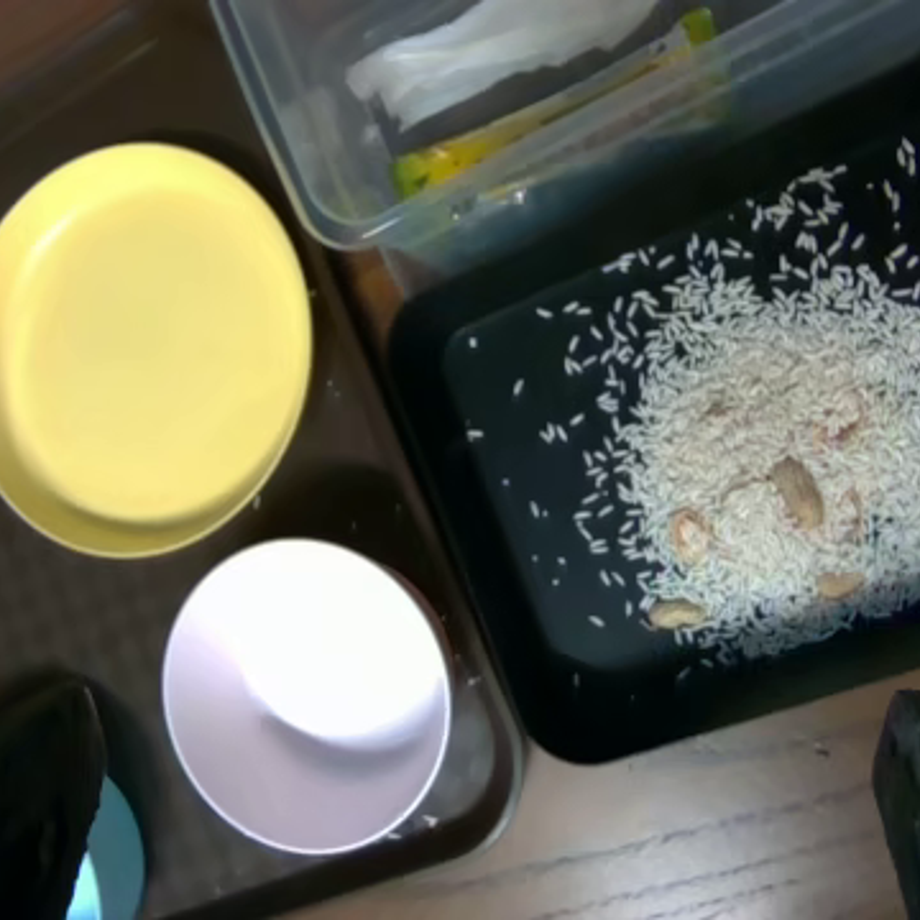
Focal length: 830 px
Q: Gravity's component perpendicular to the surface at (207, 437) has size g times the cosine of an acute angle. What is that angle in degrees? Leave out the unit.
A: 1
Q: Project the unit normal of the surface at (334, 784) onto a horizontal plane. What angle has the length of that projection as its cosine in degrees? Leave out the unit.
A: 35
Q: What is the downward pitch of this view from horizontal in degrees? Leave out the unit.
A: 73
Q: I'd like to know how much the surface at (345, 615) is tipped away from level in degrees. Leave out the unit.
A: 8
